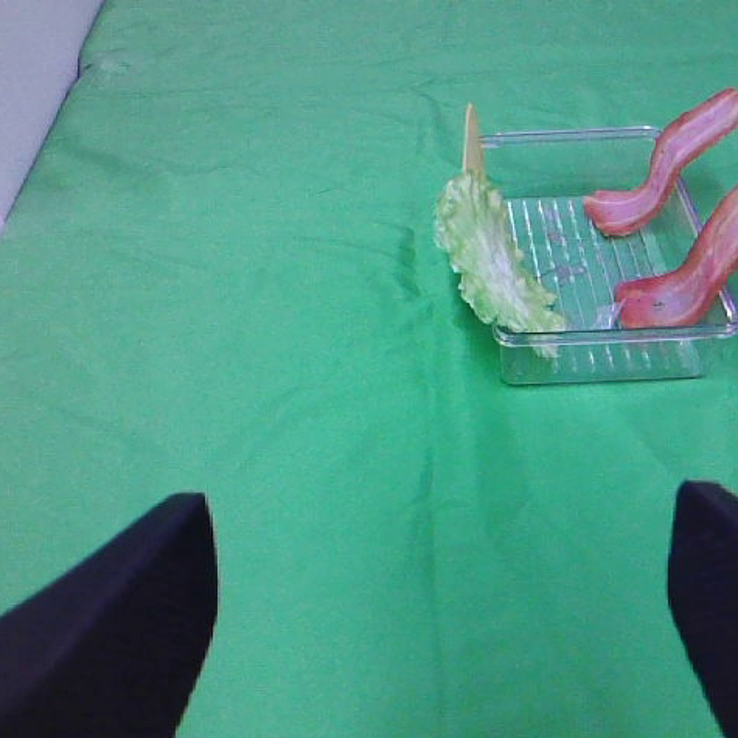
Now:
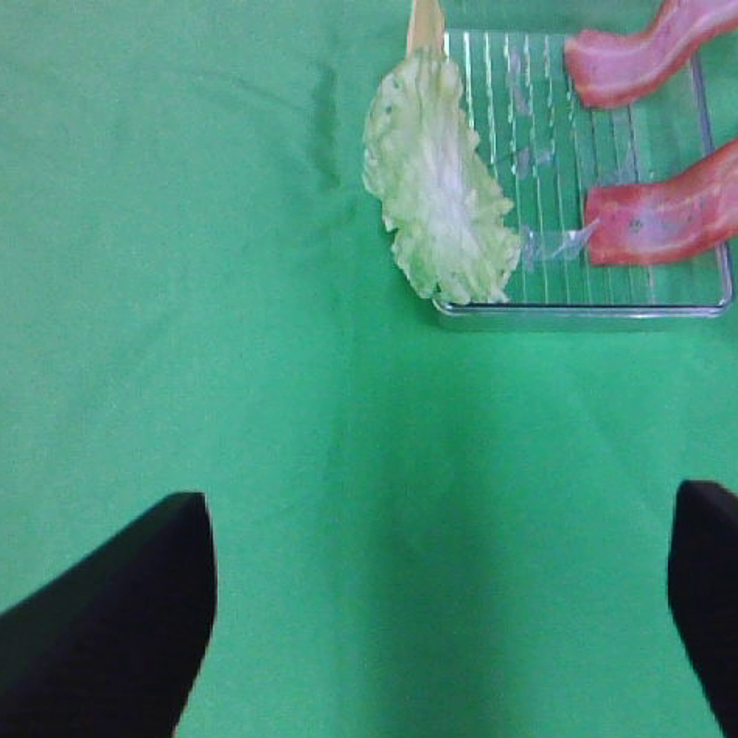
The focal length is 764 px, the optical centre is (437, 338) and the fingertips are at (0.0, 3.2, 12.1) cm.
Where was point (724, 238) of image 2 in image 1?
[723, 281]
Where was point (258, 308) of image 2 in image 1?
[360, 381]
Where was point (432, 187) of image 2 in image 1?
[487, 261]
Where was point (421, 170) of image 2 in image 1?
[478, 248]
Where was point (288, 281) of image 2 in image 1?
[382, 362]
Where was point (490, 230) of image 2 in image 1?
[538, 308]
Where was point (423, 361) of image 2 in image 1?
[494, 409]
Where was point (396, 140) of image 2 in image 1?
[458, 223]
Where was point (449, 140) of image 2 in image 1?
[499, 240]
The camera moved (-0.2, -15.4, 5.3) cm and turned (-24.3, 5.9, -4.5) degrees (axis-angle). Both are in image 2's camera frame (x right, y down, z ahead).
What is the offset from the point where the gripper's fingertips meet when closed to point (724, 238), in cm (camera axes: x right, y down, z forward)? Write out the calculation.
Match in image 1: (723, 281)
Lens distortion: small
Without the rotation = (723, 281) rotated by (24.3, -5.9, 4.5) degrees = (682, -46)
Shift in y = -46 - 238 = -284 px
Pixels from centre = -46 - 338 = -384 px
Depth = (focal length * move down - pixels from centre * move ahead) / shift = (764 * (-15.4) - (-384) * 5.3) / (-284) = (-11765.6 - (-2035.2)) / (-284) = -9730.4 / (-284) = 34.3 cm
Right of the camera = (x - centre x) * depth / focal length = (724 - 437) * 34.3 / 764 = 12.9 cm
Down from the camera = (y - centre y) * depth / focal length = (238 - 338) * 34.3 / 764 = -4.5 cm
From the fingertips = (right, down, depth) - fingertips = (12.9, -4.5, 34.3) - (0.0, 3.2, 12.1) = (12.9, -7.7, 22.2) cm
Would closing now pinch that exact spot? no
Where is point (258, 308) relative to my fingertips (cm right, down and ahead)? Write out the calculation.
Match in image 1: (360, 381)
Lens distortion: small
Without the rotation = (360, 381) rotated by (24.3, -5.9, 4.5) degrees = (280, 31)
Shift in y = 31 - 308 = -277 px
Pixels from centre = 31 - 338 = -307 px
Depth = (focal length * move down - pixels from centre * move ahead) / shift = (764 * (-15.4) - (-307) * 5.3) / (-277) = (-11765.6 - (-1627.1)) / (-277) = -10138.5 / (-277) = 36.6 cm
Right of the camera = (x - centre x) * depth / focal length = (258 - 437) * 36.6 / 764 = -8.6 cm
Down from the camera = (y - centre y) * depth / focal length = (308 - 338) * 36.6 / 764 = -1.4 cm
From the fingertips = (right, down, depth) - fingertips = (-8.6, -1.4, 36.6) - (0.0, 3.2, 12.1) = (-8.6, -4.6, 24.5) cm
Would closing now pinch that exact spot? no
